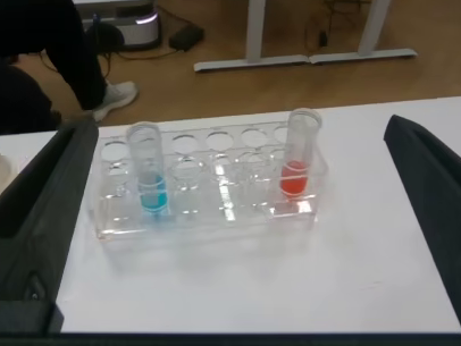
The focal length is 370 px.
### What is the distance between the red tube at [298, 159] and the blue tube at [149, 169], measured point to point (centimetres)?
14.1 centimeters

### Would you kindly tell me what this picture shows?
A clear rack on a white table holds two transparent tubes, one with blue contents and one with red, between dark gripper fingers, with part of a person and some table legs in the background.

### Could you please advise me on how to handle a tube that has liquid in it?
Please grip it gently near the top, lift it straight up out of the rack, and keep it upright so that nothing spills.

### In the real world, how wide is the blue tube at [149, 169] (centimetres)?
2.8 centimeters

